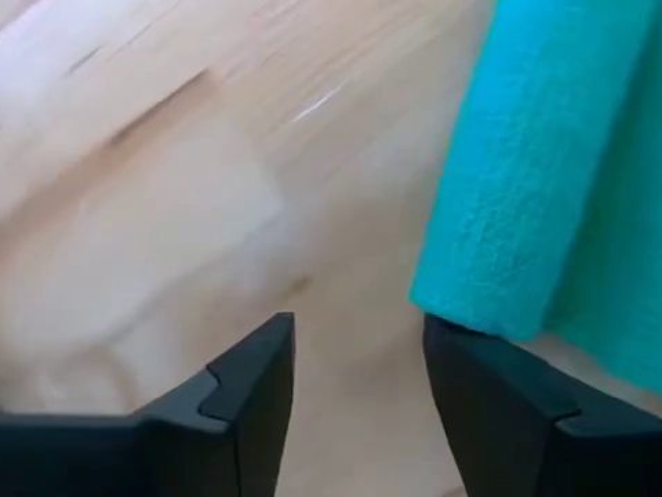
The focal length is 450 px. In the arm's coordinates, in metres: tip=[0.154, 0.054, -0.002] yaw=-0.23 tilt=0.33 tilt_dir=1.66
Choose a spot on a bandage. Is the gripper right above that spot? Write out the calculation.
Bandage: pixel (573, 180)
Going straight down, the gripper lands at: (355, 320)
Gap right in the picture ≈ 0.044 m
Gap up in the picture ≈ 0.035 m
Picture right, in the arm's axes = (cos(yaw), sin(yaw)) = (cos(-0.23), sin(-0.23)) = (0.974, -0.228)
Picture up, in the arm's axes = (-sin(yaw), cos(yaw)) = (0.228, 0.974)
Move = gap right × picture right + gap up × picture up = 0.044 × (0.974, -0.228) + 0.035 × (0.228, 0.974) = (0.051, 0.024) m
Goal = tip + move = (0.154, 0.054) + (0.051, 0.024) = (0.205, 0.078) m
Length of the move = √(0.051² + 0.024²) = 0.056 m
Lined up (within 0.02 m)? 0.056 ≥ 0.02, so no
